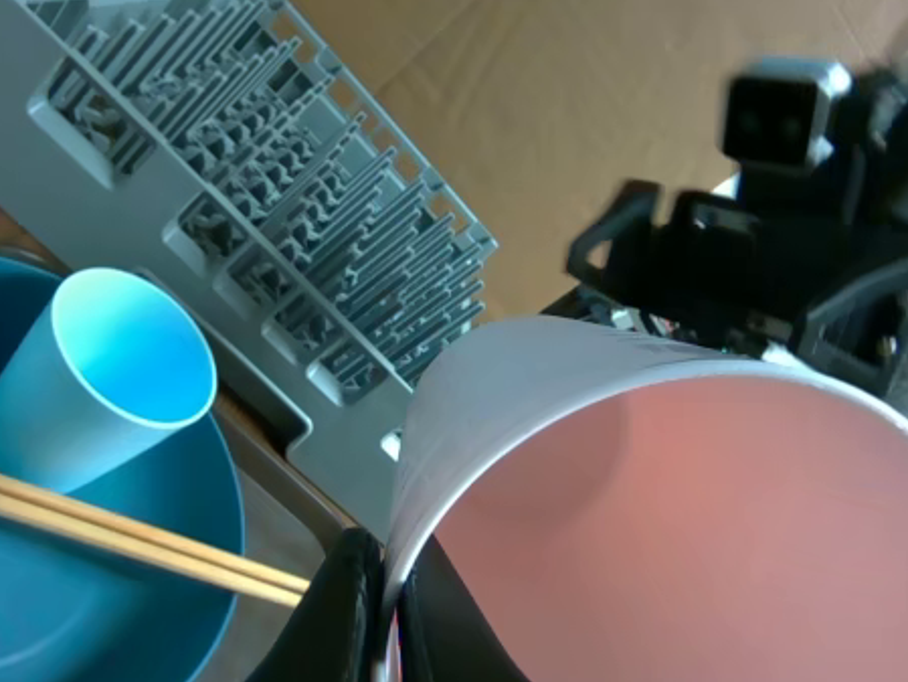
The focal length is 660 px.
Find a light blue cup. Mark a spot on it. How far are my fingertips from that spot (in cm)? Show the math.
Where the fingertips would meet: pixel (372, 563), depth: about 9.5 cm
Light blue cup: pixel (83, 387), depth: about 23.5 cm
Forward = object depth - fingertip depth = 23.5 - 9.5 = 14.0 cm
Right of the fingertips: about -10.5 cm
Down from the fingertips: about -1.3 cm
Total distance = sqrt(forward^2 + right^2 + down^2) = sqrt(14.0^2 + (-10.5)^2 + (-1.3)^2) = 17.5 cm
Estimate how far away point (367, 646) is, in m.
0.072
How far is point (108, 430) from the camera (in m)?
0.246
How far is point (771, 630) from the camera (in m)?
0.112
